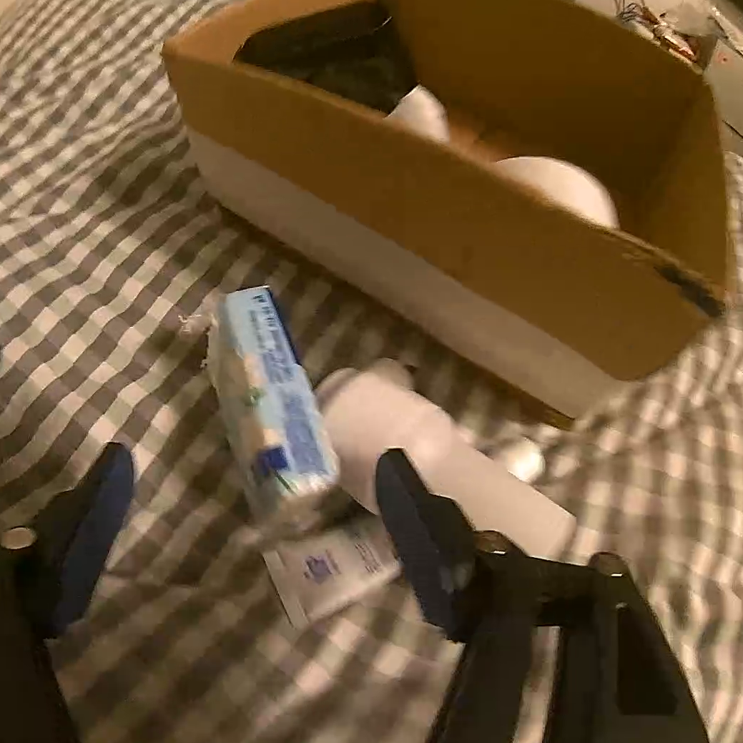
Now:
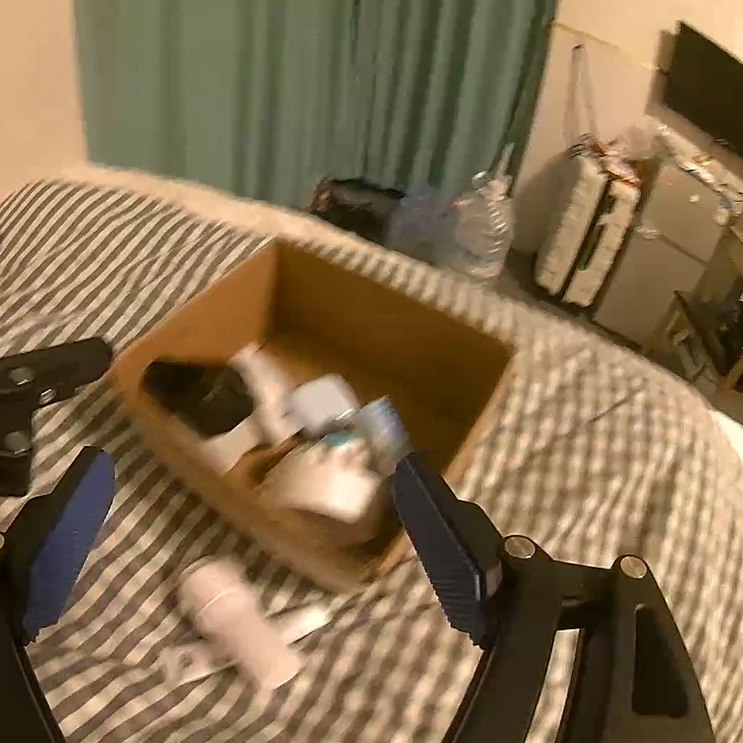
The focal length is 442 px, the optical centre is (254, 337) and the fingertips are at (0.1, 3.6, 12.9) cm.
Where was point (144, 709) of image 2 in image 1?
[251, 688]
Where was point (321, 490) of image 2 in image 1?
[562, 192]
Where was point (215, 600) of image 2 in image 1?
[407, 427]
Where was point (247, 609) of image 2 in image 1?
[454, 441]
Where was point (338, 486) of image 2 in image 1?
[576, 193]
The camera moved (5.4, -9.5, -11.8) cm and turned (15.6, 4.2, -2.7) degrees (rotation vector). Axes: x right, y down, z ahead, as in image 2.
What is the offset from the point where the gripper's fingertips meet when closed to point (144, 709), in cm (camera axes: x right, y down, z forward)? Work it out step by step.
Match in image 1: (251, 688)
Lens distortion: too large to triangulate
Estimated depth: about 18.8 cm
Right of the camera: about -6.6 cm
Down from the camera: about 22.3 cm
Offset = (right, down, depth) - fingertips = (-6.6, 22.3, 18.8) - (0.1, 3.6, 12.9) = (-6.7, 18.7, 5.9) cm
If I closed now, would that point be between the fingertips? no
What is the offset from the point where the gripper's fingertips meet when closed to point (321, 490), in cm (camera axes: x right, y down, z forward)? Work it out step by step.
Match in image 1: (562, 192)
Lens distortion: too large to triangulate
Estimated depth: about 24.4 cm
Right of the camera: about 3.9 cm
Down from the camera: about 8.9 cm
Offset = (right, down, depth) - fingertips = (3.9, 8.9, 24.4) - (0.1, 3.6, 12.9) = (3.8, 5.3, 11.5) cm
If I closed now, would that point be between the fingertips? no
